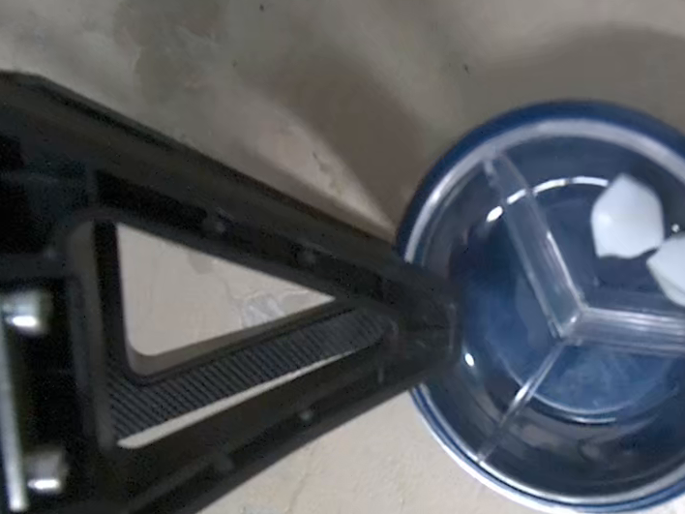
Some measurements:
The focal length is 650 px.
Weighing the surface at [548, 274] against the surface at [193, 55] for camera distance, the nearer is the surface at [548, 274].
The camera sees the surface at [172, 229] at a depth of 10 cm.
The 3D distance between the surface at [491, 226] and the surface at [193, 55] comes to 9 cm.
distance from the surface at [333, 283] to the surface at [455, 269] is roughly 3 cm
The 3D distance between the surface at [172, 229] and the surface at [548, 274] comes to 7 cm.
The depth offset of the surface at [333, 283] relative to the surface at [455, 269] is -2 cm.
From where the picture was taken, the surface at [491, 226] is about 14 cm away.
